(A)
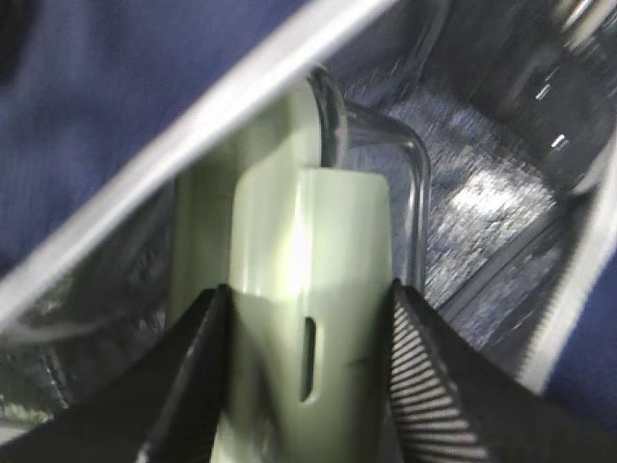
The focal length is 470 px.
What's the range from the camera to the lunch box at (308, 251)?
Estimated at 9.9cm.

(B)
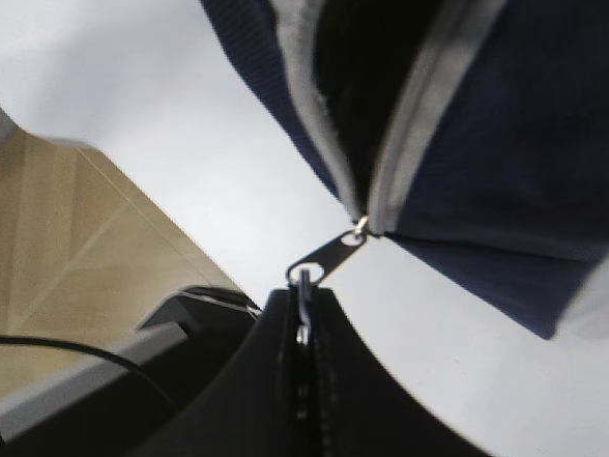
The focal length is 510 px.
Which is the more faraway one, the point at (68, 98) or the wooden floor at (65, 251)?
The wooden floor at (65, 251) is deeper.

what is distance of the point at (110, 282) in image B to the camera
Estimated at 111.0cm.

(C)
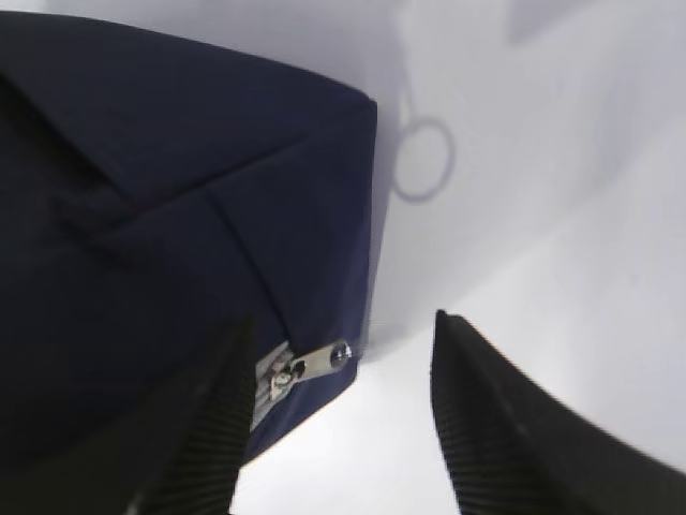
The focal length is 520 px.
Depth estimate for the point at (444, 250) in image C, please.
Approximately 22.6cm.

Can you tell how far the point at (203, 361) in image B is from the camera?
About 78.8cm from the camera.

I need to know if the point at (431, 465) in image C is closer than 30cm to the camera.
Yes.

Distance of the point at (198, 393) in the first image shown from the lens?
Estimated at 8.6cm.

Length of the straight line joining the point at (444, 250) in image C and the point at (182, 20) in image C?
They're about 16.4cm apart.

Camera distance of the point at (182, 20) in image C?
Around 25.2cm.

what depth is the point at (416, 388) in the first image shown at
The camera is 8.9cm from the point at (416, 388) in the first image shown.

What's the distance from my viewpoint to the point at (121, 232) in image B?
It's about 112.5cm away.

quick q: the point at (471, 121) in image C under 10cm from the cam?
No.

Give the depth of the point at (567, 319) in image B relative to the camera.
It's roughly 22.0cm from the lens.

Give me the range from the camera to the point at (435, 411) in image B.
Around 22.8cm.

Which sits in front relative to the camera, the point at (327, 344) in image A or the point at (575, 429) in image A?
The point at (575, 429) in image A is in front.

